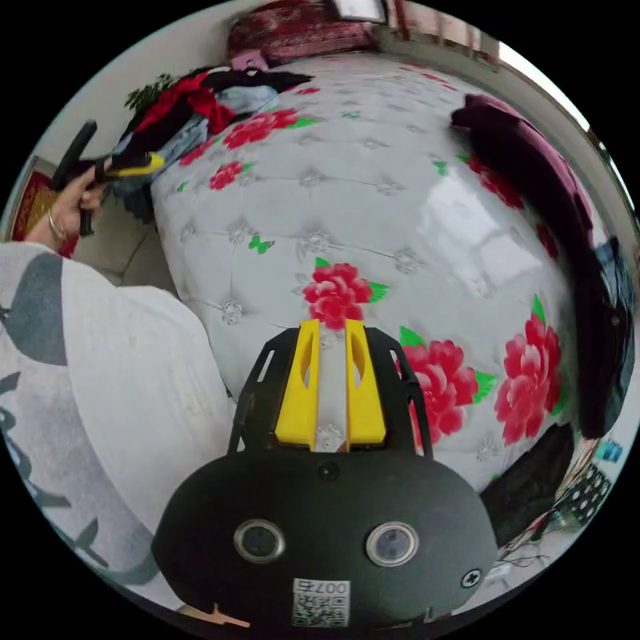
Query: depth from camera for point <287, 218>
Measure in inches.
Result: About 10.8in.
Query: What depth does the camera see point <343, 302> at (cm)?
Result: About 25.0cm.
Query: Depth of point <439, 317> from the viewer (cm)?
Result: About 22.7cm.
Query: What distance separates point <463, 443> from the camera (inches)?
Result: About 8.0in.
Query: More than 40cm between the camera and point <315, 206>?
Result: No.
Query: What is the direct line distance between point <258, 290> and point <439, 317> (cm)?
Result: About 26.4cm.
